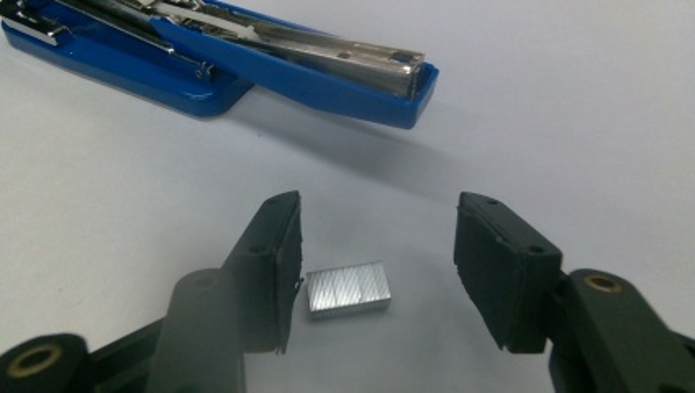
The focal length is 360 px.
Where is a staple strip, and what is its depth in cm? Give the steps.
Position in the image: (348, 289)
Endpoints: (307, 297), (388, 283)
Size in the image = √((388 - 307)² + (297 - 283)²) = 82 px
Real size ≈ 2.5 cm
Distance = focal length · real size / size in the image = 360 · 2.5 / 82 = 11.0 cm
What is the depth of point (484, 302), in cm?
7.8
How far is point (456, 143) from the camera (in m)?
0.15
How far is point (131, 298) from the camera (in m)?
0.11
